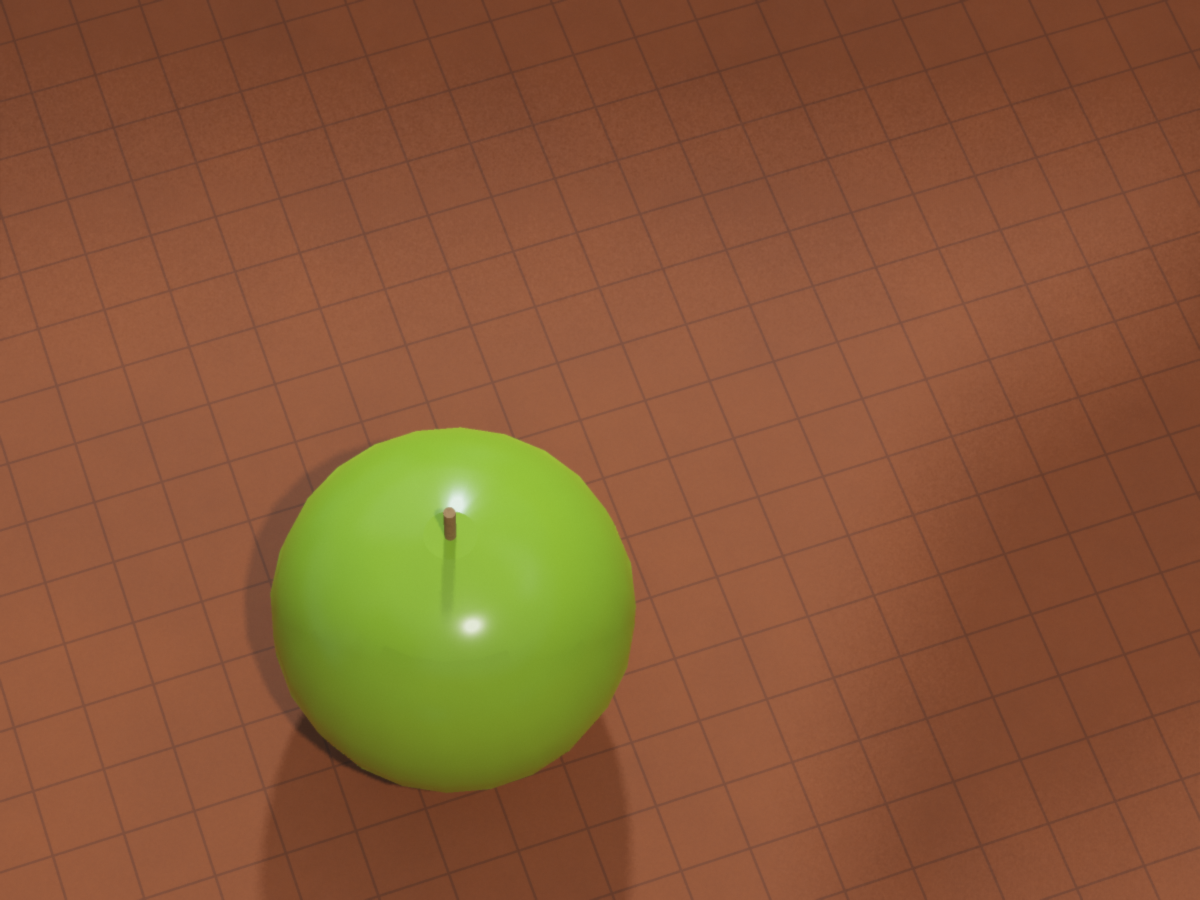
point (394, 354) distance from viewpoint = 82.7 centimeters
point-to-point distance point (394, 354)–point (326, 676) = 11.6 centimeters
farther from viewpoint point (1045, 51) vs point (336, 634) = Point (1045, 51)
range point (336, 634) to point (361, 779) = 6.0 centimeters
